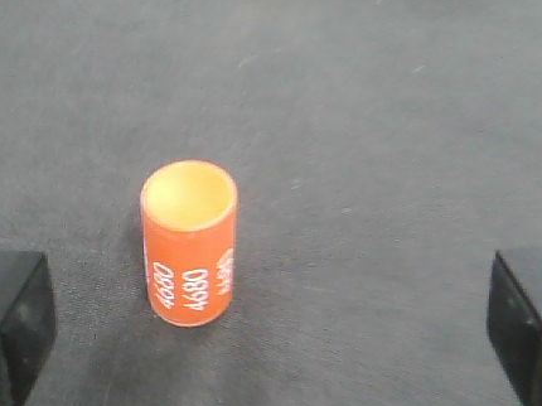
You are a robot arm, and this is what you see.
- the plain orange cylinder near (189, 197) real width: 42 mm
